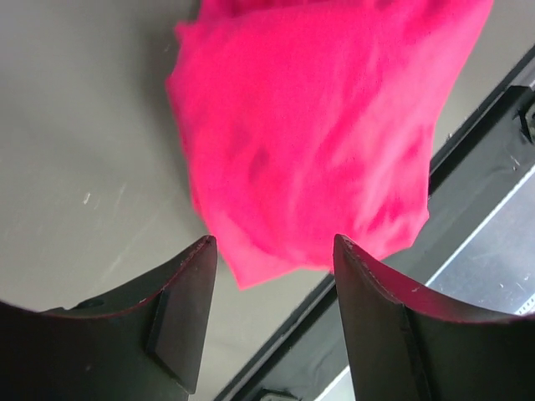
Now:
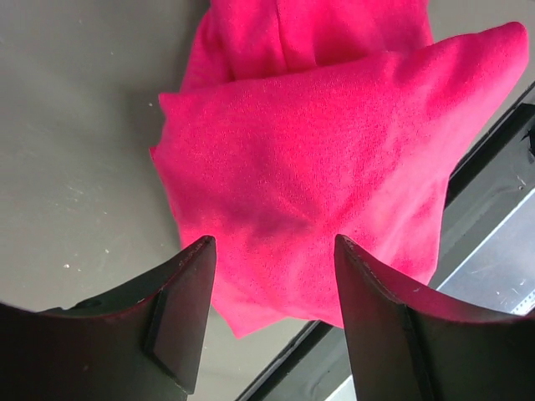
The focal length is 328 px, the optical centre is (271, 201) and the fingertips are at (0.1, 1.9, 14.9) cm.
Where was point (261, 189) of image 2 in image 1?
[258, 113]
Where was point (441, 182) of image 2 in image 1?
[428, 128]
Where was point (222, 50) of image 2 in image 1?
out of view
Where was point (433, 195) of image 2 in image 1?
[420, 139]
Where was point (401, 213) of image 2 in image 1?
[389, 145]
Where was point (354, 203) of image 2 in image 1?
[343, 125]
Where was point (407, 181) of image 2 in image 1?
[392, 108]
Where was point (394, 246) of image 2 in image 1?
[385, 183]
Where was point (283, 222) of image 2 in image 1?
[282, 146]
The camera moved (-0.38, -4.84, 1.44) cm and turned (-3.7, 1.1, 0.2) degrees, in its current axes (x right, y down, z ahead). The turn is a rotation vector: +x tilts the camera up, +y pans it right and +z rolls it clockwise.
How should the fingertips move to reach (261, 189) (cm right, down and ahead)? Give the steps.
Same point in image 1: (258, 113)
Lens distortion: small
With the camera's turn undone = (258, 113) rotated by (3.7, -1.1, -0.2) degrees = (251, 90)
Disparity in y = 90 − 189 = -99 px
Pixels from centre = 90 − 201 = -111 px
Depth = (focal length × move down − pixels from centre × move ahead) ÷ disparity = (328 × (-4.84) − (-111) × 1.44) ÷ (-99) = (-1587.52 − (-159.84)) ÷ (-99) = -1427.68 ÷ (-99) = 14.4 cm
Right of the camera = (x − centre x) × depth ÷ focal length = (261 − 271) × 14.4 ÷ 328 = -0.4 cm
Down from the camera = (y − centre y) × depth ÷ focal length = (189 − 201) × 14.4 ÷ 328 = -0.5 cm
Offset = (right, down, depth) − fingertips = (-0.4, -0.5, 14.4) − (0.1, 1.9, 14.9) = (-0.5, -2.4, -0.5) cm
Between the fingers? no
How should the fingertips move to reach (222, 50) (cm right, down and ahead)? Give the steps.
Same point in image 1: out of view, so can't triangulate
Depth ≈ 13.6 cm
Right of the camera = (x − centre x) × depth ÷ focal length = (222 − 271) × 13.6 ÷ 328 = -2.0 cm
Down from the camera = (y − centre y) × depth ÷ focal length = (50 − 201) × 13.6 ÷ 328 = -6.3 cm
Offset = (right, down, depth) − fingertips = (-2.0, -6.3, 13.6) − (0.1, 1.9, 14.9) = (-2.1, -8.2, -1.3) cm
Between the fingers? no
